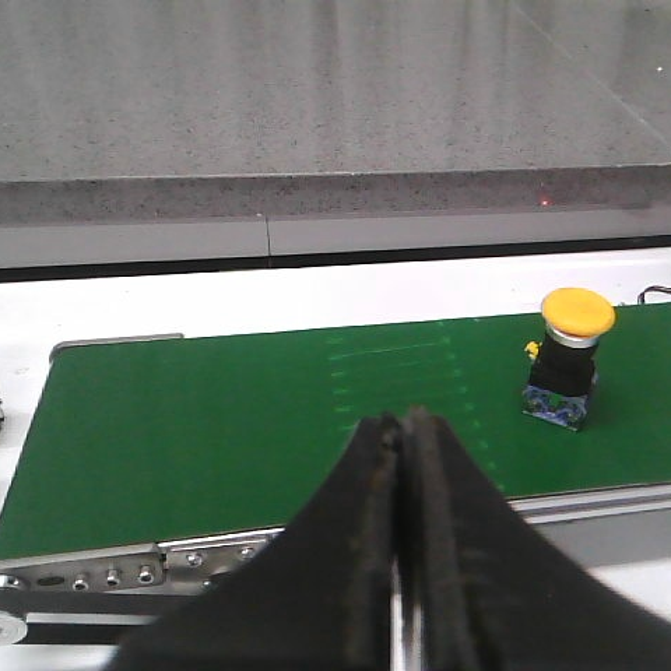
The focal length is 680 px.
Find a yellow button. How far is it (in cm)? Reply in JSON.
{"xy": [580, 313], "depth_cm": 35.9}
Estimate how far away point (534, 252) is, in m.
0.673
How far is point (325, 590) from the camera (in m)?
0.065
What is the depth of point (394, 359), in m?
0.431
